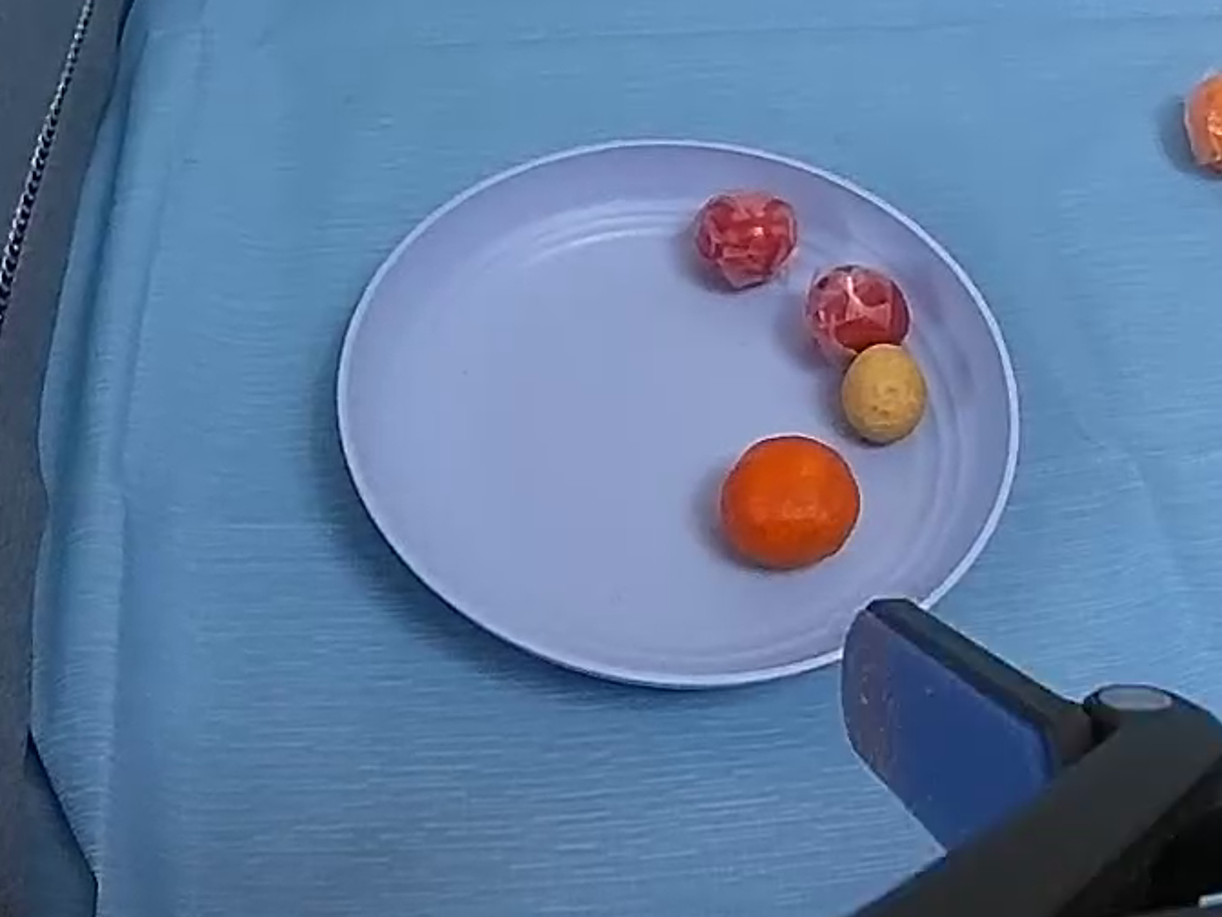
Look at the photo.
**Question:** To get to the pale blue plate at (557, 384), must the small yellow fruit at (881, 392) move right or left in the picture?
**Answer:** Left.

**Question:** Is the pale blue plate at (557, 384) wider than 14 cm in width?
**Answer:** Yes.

